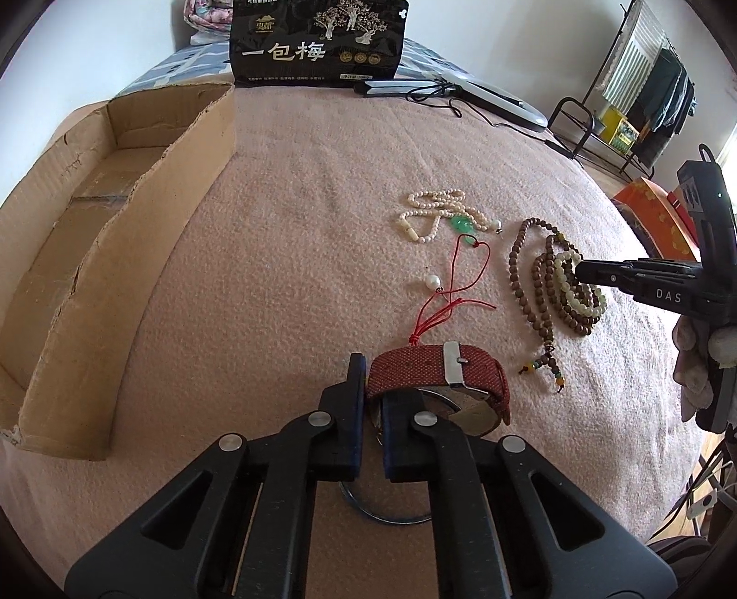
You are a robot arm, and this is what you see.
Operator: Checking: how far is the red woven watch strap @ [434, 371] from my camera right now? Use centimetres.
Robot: approx. 9.3 centimetres
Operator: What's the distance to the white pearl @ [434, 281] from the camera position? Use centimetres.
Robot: approx. 16.4 centimetres
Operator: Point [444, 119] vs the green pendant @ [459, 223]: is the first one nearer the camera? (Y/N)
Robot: N
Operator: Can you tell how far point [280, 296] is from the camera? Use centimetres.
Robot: approx. 14.6 centimetres
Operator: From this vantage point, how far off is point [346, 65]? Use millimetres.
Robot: approx. 292 millimetres
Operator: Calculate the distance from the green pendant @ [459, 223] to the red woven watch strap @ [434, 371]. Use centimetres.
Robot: approx. 14.7 centimetres
